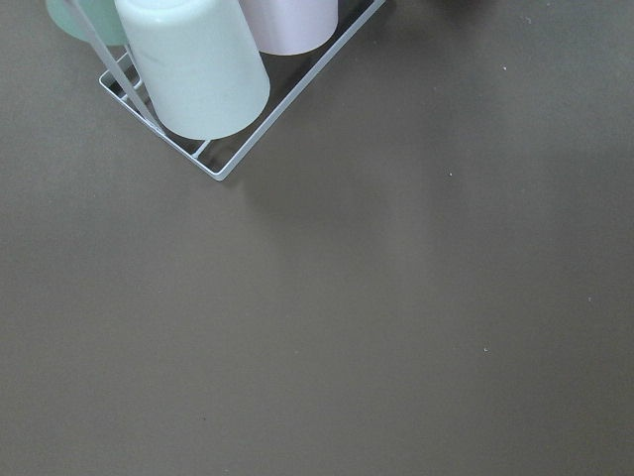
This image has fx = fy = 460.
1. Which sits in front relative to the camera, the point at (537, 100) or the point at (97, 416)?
The point at (97, 416), by the look of it.
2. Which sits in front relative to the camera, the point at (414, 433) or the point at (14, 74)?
The point at (414, 433), by the look of it.
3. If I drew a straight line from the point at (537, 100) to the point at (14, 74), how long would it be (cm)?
Estimated: 45.6 centimetres.
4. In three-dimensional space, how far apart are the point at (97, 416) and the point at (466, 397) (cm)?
Close to 27.4 centimetres.
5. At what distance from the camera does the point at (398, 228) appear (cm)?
Approximately 37.2 centimetres.
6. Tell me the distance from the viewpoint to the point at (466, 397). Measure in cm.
Estimated at 34.4 centimetres.
